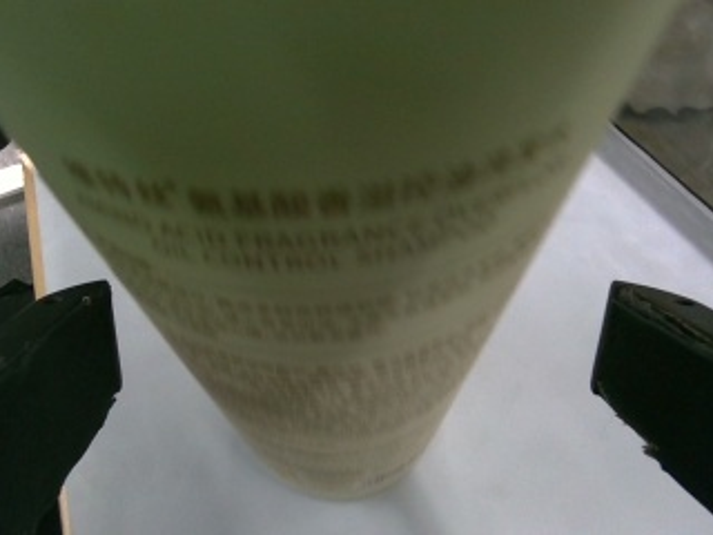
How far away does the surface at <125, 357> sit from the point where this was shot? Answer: 0.201 meters
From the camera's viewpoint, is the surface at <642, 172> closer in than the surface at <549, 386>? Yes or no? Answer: no
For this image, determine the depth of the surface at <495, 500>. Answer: 0.173 meters
